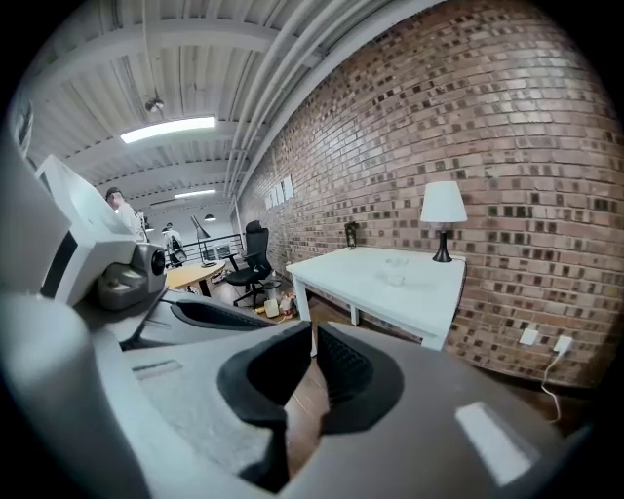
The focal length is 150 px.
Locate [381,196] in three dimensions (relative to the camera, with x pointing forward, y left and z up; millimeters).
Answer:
(917, -465, 348)

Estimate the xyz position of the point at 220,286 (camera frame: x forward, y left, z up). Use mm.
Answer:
(2765, 1942, -810)

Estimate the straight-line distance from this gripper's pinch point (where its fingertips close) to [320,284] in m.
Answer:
0.525

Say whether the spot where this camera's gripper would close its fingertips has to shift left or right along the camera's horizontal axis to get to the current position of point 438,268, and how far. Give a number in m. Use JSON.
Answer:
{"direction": "right", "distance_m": 0.555}

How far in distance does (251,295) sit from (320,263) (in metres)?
1.796

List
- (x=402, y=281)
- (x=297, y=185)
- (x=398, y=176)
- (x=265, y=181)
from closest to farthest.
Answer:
(x=402, y=281), (x=398, y=176), (x=297, y=185), (x=265, y=181)

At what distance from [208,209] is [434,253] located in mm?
5695

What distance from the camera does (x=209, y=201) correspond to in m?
4.251

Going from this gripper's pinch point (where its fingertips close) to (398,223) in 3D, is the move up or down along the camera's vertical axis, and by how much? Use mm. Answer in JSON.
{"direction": "up", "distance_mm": 208}

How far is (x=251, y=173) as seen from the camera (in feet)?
11.101

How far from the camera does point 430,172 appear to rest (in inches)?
24.71

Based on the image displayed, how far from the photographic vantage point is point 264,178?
104.35 inches

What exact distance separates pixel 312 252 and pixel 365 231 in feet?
2.668

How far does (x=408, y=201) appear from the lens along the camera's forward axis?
2.562 feet

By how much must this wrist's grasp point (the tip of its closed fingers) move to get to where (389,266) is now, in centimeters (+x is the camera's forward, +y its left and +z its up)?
(35.1, -26.2, -1.0)

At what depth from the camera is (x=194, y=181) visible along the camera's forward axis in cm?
376.6

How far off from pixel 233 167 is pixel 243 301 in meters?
3.283

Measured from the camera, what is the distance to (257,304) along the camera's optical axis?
191.3 cm

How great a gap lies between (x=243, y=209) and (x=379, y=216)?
514.8 cm

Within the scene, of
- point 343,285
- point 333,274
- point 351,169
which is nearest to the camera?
point 343,285

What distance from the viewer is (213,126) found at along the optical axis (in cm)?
135.0

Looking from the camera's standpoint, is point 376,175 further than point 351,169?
No

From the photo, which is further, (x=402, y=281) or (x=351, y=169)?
(x=351, y=169)

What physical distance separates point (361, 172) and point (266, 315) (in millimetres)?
1795

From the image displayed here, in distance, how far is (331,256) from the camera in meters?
0.984

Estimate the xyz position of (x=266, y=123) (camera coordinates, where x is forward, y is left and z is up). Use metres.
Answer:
(2.104, 0.826, 2.222)
